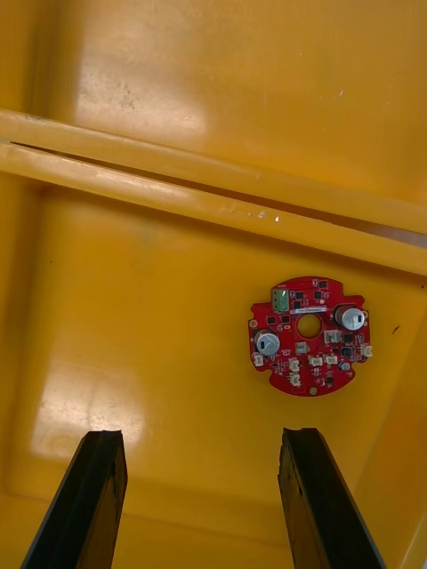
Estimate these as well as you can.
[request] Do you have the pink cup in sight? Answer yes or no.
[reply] no
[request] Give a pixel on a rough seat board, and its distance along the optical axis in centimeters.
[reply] There isn't a rough seat board in this view.
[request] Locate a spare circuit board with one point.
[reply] (308,334)
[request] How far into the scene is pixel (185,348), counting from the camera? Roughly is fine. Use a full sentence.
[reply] Pixel (185,348) appears at a camera distance of 27 centimetres.
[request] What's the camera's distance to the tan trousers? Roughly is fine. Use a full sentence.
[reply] I don't see any tan trousers in this image.
